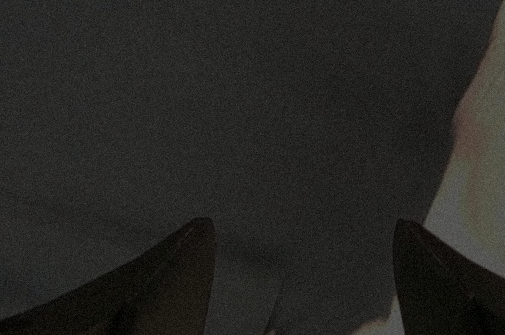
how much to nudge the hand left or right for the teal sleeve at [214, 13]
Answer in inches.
1.6 inches to the left

